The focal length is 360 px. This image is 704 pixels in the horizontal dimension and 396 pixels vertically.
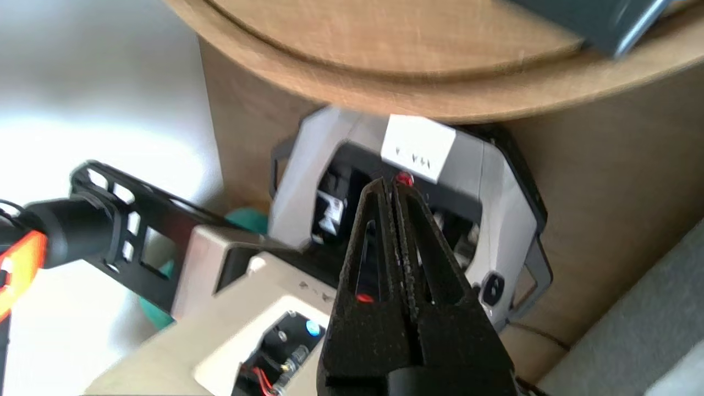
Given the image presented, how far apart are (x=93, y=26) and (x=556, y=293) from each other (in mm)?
1197

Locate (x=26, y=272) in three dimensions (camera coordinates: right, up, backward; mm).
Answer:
(-361, -81, -388)

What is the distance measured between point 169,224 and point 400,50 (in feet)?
1.365

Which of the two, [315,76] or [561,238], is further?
[561,238]

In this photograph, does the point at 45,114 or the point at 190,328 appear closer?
the point at 190,328

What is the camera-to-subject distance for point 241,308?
1.102 feet

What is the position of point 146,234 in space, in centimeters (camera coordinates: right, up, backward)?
(-28.9, -5.0, -49.2)

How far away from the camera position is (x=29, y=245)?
386 mm

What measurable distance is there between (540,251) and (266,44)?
589 mm

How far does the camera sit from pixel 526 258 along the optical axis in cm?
63.2

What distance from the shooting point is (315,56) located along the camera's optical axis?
7.44 inches

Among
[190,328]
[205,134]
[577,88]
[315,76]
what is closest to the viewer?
[577,88]

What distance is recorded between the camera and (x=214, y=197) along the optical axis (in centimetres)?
129.0

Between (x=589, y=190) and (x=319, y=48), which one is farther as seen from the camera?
(x=589, y=190)

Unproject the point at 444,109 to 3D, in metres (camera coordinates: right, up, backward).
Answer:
(0.044, 0.043, -0.171)

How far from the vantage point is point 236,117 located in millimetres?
1106

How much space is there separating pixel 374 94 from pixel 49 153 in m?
0.856

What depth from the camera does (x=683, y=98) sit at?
0.575 m

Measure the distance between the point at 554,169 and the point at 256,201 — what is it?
0.904 meters

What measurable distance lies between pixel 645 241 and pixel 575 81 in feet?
2.511

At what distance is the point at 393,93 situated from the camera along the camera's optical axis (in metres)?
0.176

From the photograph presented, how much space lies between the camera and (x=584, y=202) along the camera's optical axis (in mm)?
726

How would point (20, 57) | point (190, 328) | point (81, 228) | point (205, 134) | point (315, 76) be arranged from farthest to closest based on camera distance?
1. point (205, 134)
2. point (20, 57)
3. point (81, 228)
4. point (190, 328)
5. point (315, 76)
